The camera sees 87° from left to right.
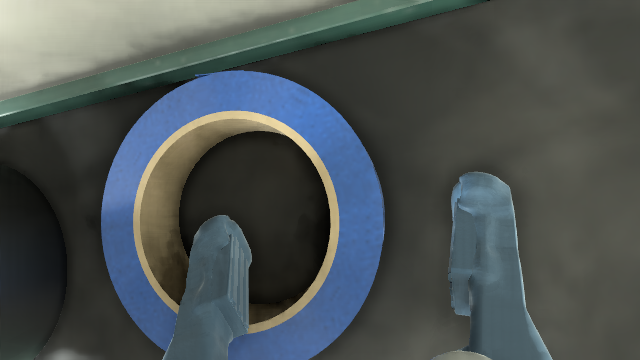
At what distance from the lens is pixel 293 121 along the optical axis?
0.401 ft

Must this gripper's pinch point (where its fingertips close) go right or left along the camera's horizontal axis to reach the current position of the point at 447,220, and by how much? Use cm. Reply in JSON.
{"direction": "right", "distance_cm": 4.2}

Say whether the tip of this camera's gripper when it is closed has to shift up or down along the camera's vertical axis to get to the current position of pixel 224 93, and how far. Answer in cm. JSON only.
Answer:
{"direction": "up", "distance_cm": 4.7}

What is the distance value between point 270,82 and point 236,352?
99 millimetres

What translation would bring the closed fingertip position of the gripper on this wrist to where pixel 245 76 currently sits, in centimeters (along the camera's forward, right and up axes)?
(0.5, -3.6, 5.3)

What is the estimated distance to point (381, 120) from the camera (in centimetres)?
14.1

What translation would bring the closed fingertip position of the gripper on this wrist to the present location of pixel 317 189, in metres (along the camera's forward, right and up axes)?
(0.023, -0.009, 0.010)

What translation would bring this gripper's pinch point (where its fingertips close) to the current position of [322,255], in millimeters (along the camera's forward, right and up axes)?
(22, -7, -18)

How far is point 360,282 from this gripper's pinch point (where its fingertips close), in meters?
0.022

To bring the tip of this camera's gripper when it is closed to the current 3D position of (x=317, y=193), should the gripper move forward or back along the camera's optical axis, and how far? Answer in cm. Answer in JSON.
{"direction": "forward", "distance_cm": 2.3}

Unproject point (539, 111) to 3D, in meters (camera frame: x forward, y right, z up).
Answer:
(0.128, 0.083, 0.026)

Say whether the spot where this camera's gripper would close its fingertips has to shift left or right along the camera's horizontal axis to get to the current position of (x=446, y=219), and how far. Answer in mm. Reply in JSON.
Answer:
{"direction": "right", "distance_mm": 41}

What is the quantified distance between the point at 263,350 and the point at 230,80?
0.099 m

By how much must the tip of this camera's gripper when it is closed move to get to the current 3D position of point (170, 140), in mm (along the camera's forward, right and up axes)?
(10, -66, 29)

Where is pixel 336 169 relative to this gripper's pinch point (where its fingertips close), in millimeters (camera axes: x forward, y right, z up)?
(-4, -3, 18)

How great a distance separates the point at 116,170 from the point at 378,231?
106 mm

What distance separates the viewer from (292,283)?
146 millimetres

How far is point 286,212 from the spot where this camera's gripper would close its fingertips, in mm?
34

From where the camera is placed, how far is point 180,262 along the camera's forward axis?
150 mm

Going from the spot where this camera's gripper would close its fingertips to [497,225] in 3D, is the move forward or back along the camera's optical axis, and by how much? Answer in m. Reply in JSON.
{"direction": "back", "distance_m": 0.033}
